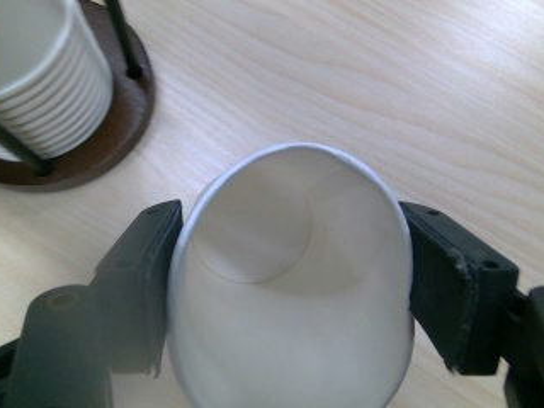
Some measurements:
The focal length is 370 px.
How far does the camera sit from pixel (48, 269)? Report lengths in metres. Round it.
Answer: 0.16 metres
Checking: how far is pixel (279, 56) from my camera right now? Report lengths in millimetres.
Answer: 207 millimetres
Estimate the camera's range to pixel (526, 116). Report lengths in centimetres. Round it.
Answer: 21 centimetres
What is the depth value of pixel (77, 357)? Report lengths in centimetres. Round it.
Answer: 5 centimetres
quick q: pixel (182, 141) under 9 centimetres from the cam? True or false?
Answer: false
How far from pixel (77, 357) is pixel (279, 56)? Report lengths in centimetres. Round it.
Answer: 19 centimetres
